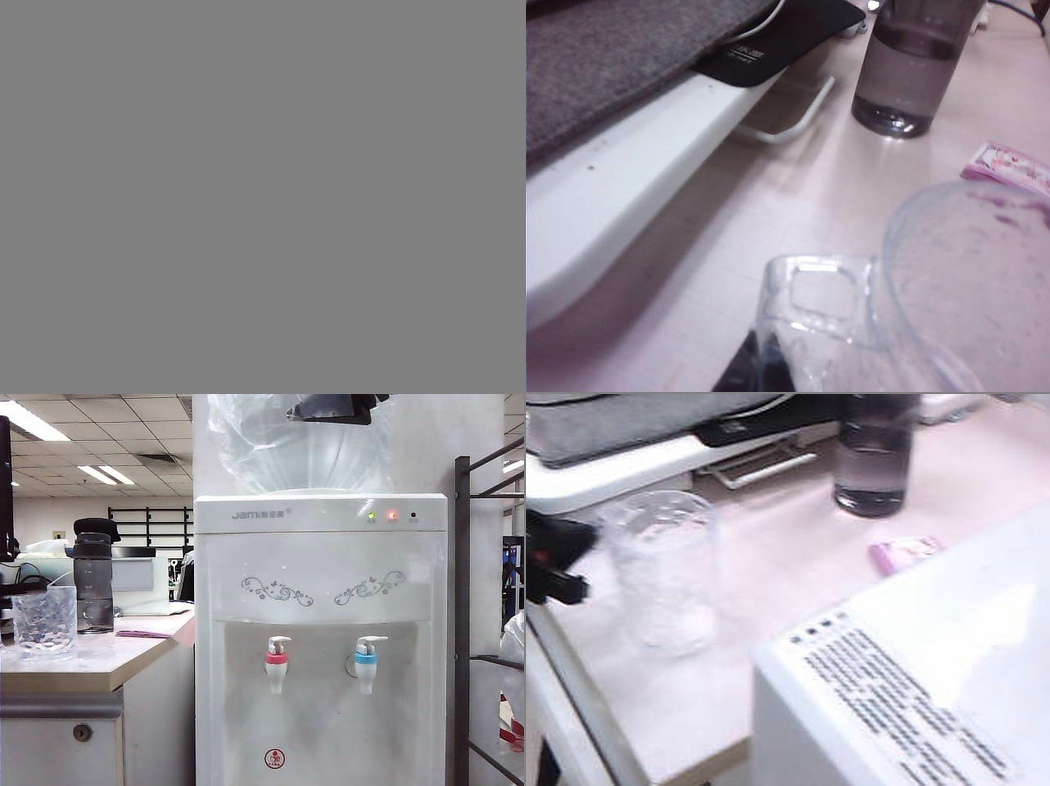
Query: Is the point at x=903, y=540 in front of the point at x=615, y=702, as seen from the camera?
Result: Nope.
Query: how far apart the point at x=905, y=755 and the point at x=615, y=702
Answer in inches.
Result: 12.4 in.
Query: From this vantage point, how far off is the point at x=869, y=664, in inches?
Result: 9.1 in.
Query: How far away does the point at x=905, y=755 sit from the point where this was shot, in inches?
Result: 8.1 in.
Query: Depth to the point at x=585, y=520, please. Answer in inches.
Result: 23.4 in.
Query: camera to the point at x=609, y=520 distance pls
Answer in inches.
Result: 18.9 in.
